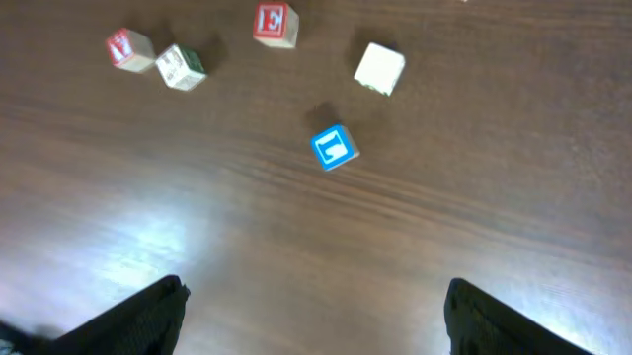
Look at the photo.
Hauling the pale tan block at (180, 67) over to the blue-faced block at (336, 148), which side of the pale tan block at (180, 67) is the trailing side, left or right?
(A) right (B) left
(B) left
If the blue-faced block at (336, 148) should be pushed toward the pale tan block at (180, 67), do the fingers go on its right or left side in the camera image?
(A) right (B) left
(A) right
